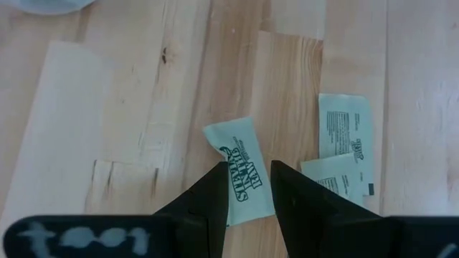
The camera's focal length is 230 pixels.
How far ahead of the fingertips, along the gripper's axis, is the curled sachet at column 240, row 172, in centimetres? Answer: 2.1
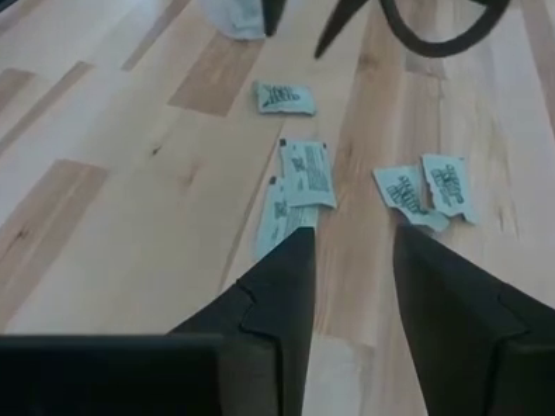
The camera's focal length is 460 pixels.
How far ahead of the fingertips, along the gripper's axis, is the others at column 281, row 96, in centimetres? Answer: 26.5
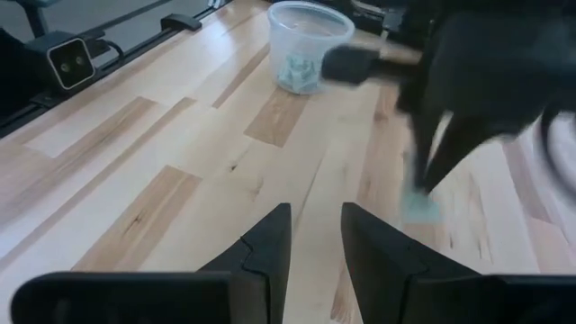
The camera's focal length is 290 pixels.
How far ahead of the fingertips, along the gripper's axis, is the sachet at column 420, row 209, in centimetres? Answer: 15.8
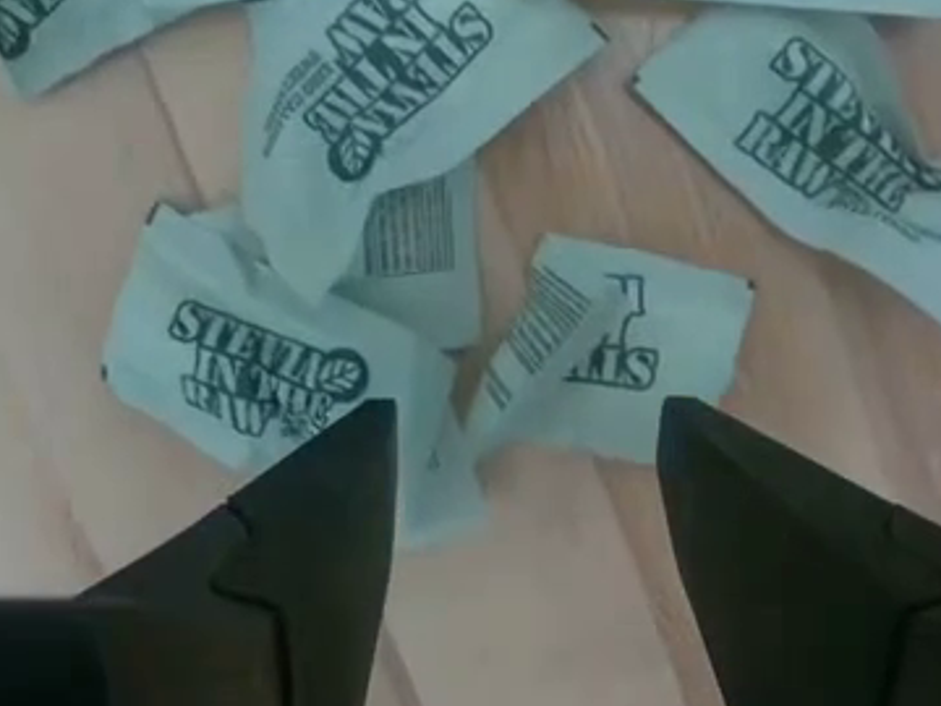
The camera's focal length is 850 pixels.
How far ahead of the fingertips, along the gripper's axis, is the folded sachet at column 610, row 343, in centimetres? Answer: 2.8
